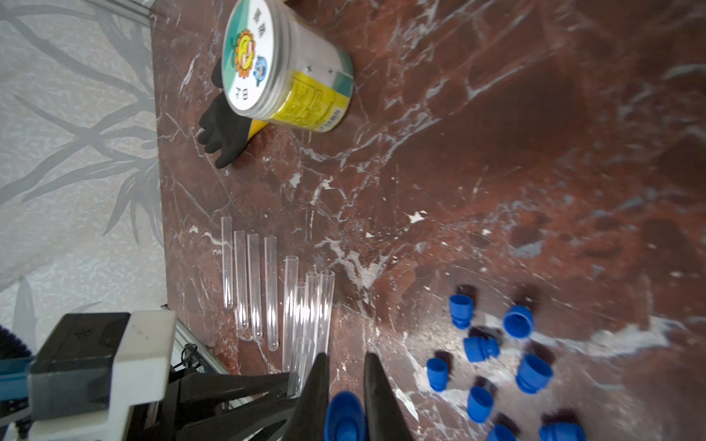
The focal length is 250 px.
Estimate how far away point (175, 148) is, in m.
0.55
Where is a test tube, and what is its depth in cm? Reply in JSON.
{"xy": [253, 237], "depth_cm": 36.3}
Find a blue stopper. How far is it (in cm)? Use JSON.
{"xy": [535, 372], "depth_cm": 15.0}
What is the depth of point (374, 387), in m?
0.07
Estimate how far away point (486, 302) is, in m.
0.18
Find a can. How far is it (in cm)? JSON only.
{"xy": [288, 72], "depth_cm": 18.1}
